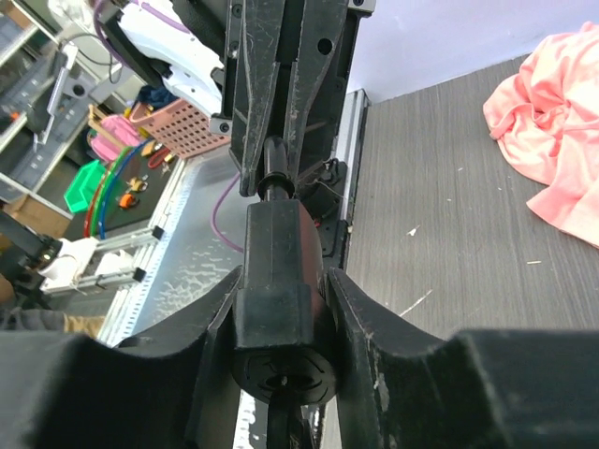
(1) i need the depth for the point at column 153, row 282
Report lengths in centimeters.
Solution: About 82 cm.
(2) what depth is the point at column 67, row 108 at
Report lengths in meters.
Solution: About 3.63 m.
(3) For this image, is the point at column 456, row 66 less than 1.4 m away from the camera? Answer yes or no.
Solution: Yes.
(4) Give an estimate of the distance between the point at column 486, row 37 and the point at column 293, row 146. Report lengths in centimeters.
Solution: About 67 cm.
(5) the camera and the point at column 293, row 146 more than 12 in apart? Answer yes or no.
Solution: No.
